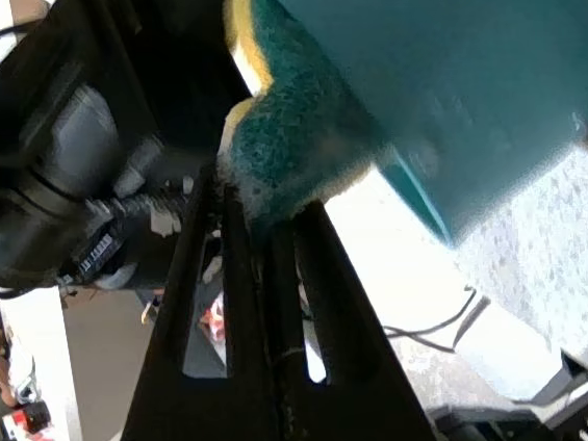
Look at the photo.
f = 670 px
farther object (point (114, 365) | point (494, 436)) = Point (114, 365).
point (510, 400) distance from viewpoint = 1194 mm.
depth separation point (518, 214) to point (66, 386) = 1265 mm.
lens-to-point (536, 257) distance = 332 mm.
point (580, 171) camera range = 296 mm.
